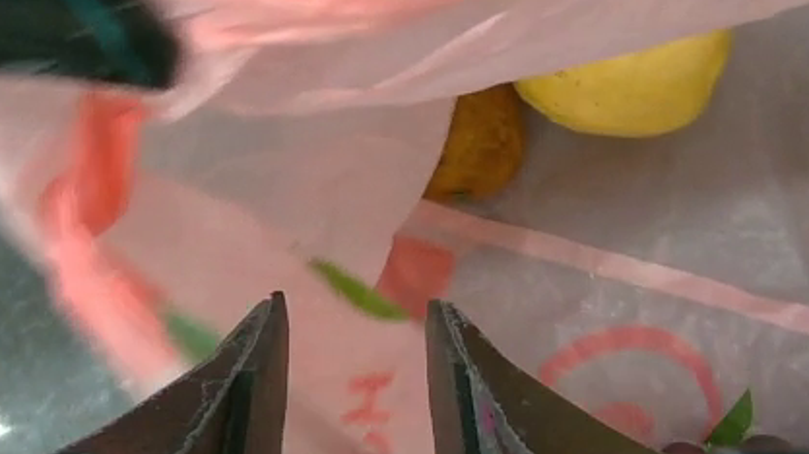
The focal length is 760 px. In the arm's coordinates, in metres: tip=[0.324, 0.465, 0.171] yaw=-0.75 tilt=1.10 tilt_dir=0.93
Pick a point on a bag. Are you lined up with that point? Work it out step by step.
Bag: at (769, 249)
Spot straight below the gripper: (444, 357)
Error right in the image ~ 0.121 m
Error up in the image ~ 0.036 m
Image right, in the arm's axes = (cos(yaw), sin(yaw)) = (cos(-0.75), sin(-0.75)) = (0.732, -0.682)
Image up, in the arm's axes = (-sin(yaw), cos(yaw)) = (0.682, 0.732)
Move = error right * image right + error up * image up = 0.121 * (0.732, -0.682) + 0.036 * (0.682, 0.732) = (0.113, -0.056) m
Target = tip + move = (0.324, 0.465) + (0.113, -0.056) = (0.437, 0.409) m
Distance to move = sqrt(0.113**2 + (-0.056)**2) = 0.126 m
Lined up (within 0.02 m)? 0.126 >= 0.02, so no
